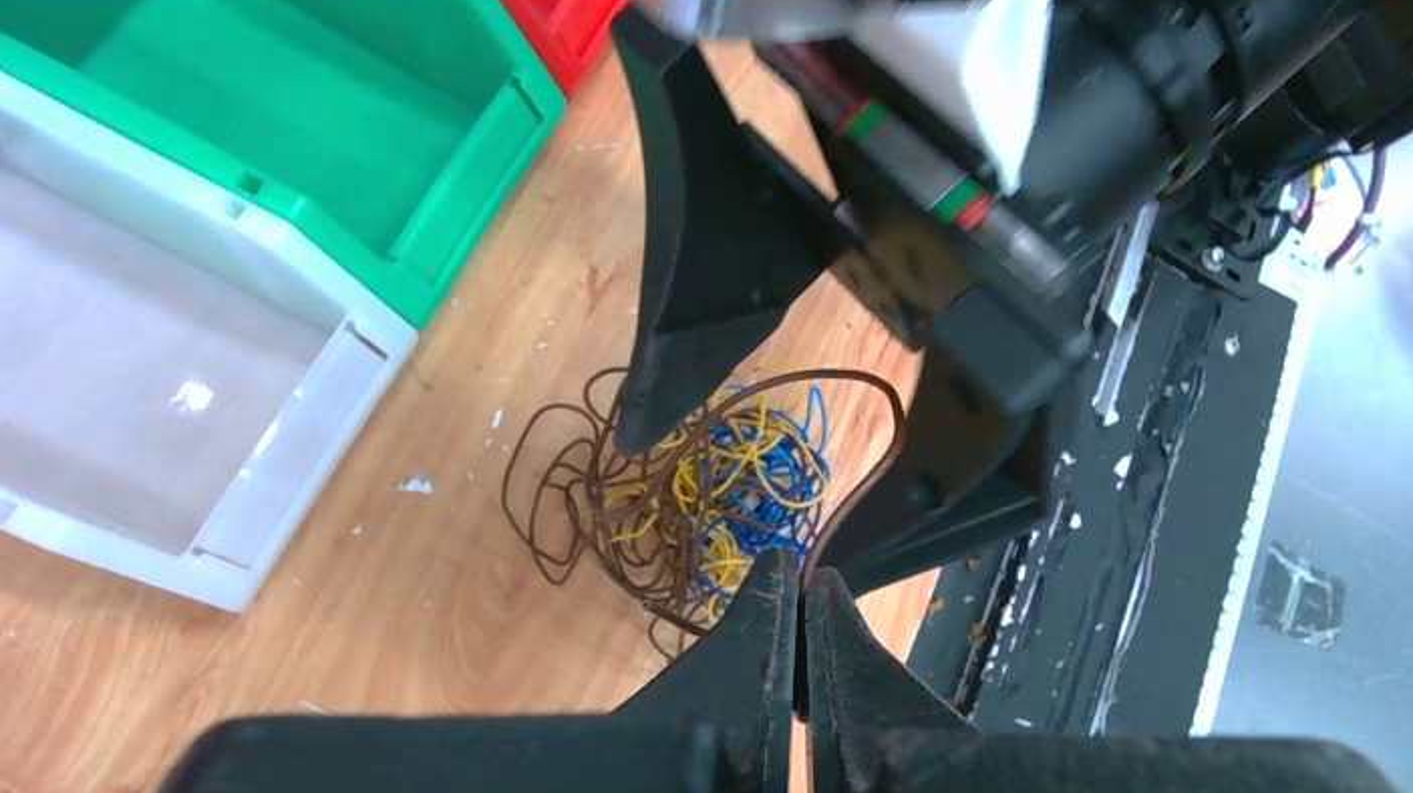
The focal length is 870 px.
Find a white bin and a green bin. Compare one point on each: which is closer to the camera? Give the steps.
White bin: pixel (170, 357), depth ≈ 33.4 cm
Green bin: pixel (353, 95), depth ≈ 37.4 cm
Comparison: 33.4 < 37.4
Closer: white bin
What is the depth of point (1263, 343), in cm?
50.4
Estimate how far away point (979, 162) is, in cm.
14.3
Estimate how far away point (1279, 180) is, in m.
0.502
